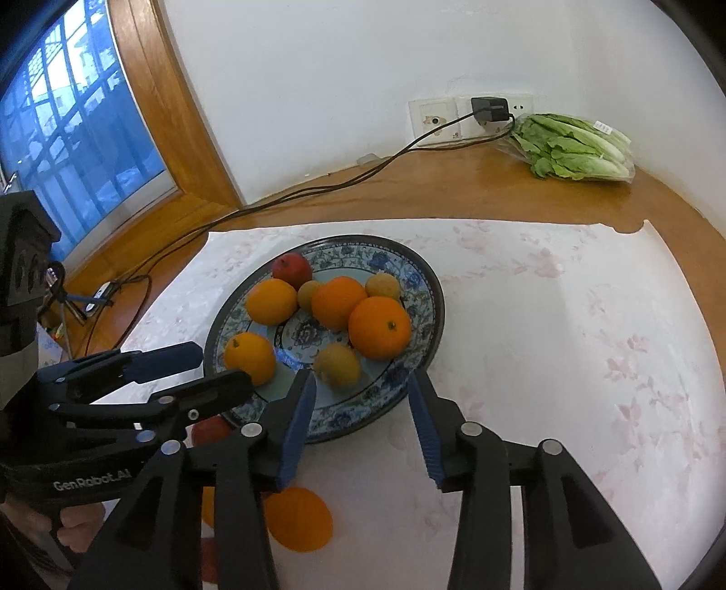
If the robot exchanged the positions of the orange at pixel 379,326 and the yellow fruit at pixel 248,353, would the orange at pixel 379,326 appear on the left or right of the yellow fruit at pixel 248,353? -> left
Which direction, left or right, should a viewer glance to move from the yellow fruit at pixel 248,353 over to the orange at pixel 379,326 in this picture? -> right
